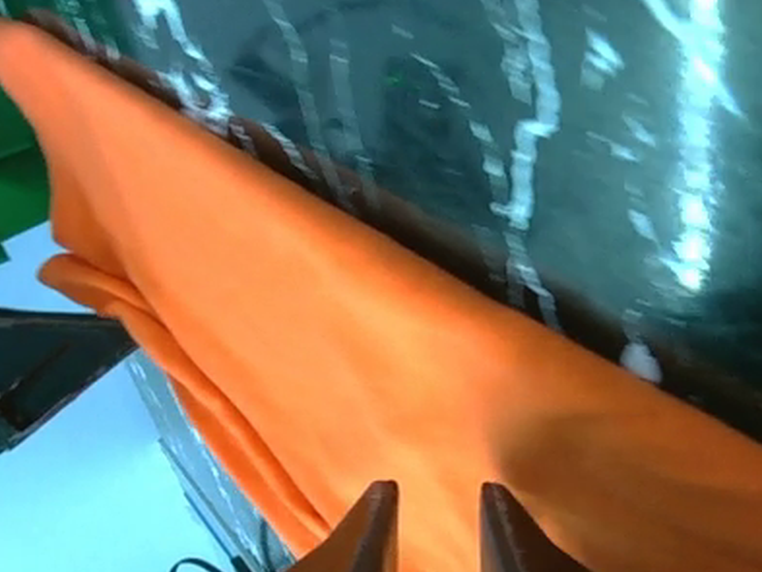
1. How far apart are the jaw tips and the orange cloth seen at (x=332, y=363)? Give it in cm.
6.5 centimeters
